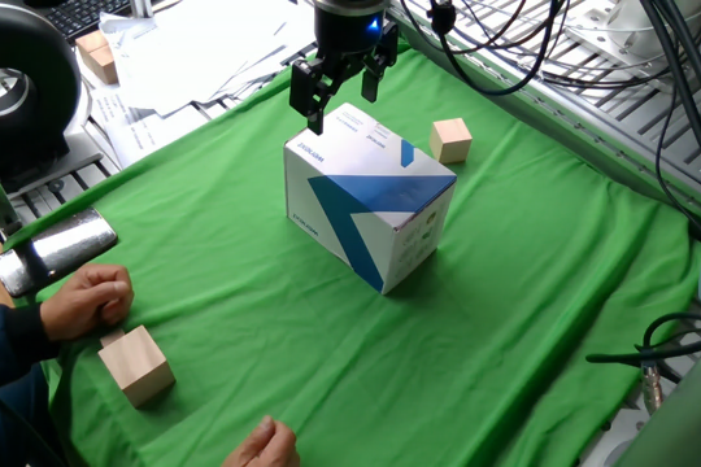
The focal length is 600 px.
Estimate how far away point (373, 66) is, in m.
0.70
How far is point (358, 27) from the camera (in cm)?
61.4
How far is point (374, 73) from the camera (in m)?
0.73
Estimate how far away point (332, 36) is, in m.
0.63
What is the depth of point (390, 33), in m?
0.69
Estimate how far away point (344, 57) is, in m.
0.66
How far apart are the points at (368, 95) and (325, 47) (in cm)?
13.3
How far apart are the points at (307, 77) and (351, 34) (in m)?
0.06
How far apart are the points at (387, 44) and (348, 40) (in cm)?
9.9
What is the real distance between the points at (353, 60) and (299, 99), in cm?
7.6
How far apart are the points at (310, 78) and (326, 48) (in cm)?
3.5
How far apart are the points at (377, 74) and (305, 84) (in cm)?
11.8
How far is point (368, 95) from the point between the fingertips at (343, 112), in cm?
4.2
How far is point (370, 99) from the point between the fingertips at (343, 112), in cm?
4.2
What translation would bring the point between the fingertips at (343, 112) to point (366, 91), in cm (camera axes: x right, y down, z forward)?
3.0, -2.9, 1.2
